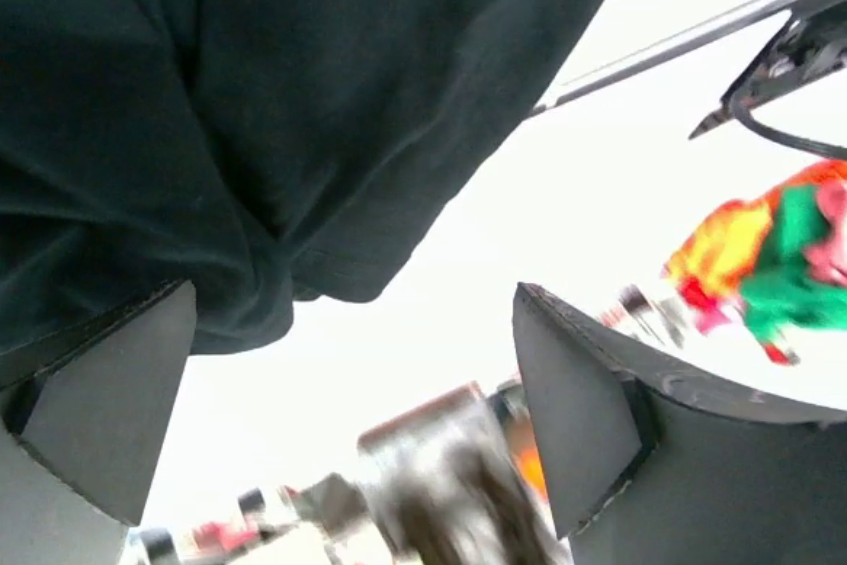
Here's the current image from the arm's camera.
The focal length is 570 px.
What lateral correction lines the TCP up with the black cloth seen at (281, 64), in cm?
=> 2 cm left or so.
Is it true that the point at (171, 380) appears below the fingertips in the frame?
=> Yes.
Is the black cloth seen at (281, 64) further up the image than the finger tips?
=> Yes.
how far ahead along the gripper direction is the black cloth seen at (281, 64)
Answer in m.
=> 0.05 m ahead.
